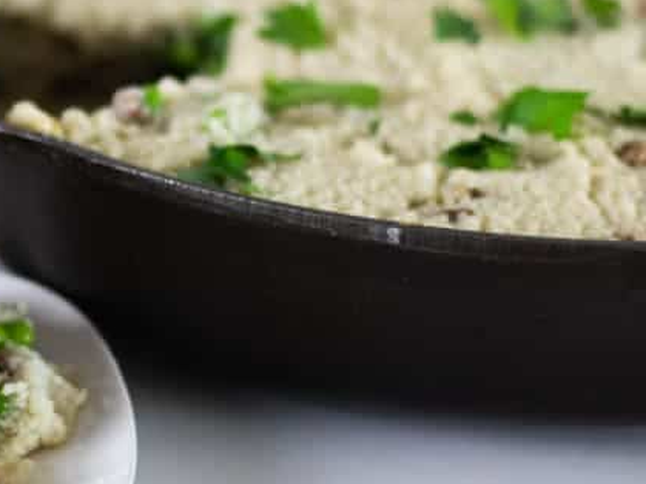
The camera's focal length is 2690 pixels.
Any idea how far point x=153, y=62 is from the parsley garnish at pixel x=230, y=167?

~0.181 m

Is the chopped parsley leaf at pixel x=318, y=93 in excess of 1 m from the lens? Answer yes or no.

No

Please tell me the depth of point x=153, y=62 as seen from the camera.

~0.861 m

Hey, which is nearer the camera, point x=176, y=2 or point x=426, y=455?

Point x=426, y=455

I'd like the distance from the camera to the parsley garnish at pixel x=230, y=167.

~0.685 m

